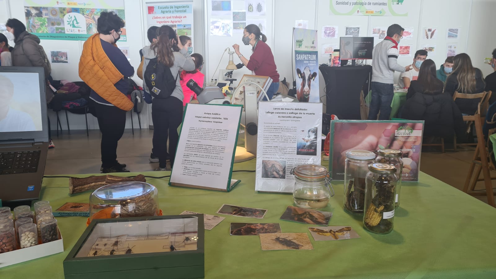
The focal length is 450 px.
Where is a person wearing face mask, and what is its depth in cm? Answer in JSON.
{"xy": [107, 85], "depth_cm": 465.4}
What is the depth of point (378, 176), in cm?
165.2
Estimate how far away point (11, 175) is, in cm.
199.4
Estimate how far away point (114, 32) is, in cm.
457.7
